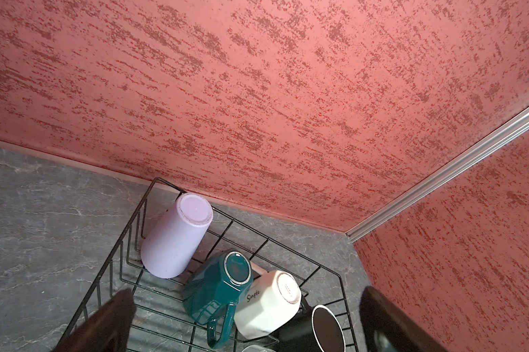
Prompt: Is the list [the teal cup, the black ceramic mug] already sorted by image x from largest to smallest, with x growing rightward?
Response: no

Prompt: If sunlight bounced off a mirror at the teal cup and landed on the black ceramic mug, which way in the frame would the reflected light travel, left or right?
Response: right

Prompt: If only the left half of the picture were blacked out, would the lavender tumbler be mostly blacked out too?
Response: yes

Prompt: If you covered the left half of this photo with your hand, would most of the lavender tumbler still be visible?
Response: no

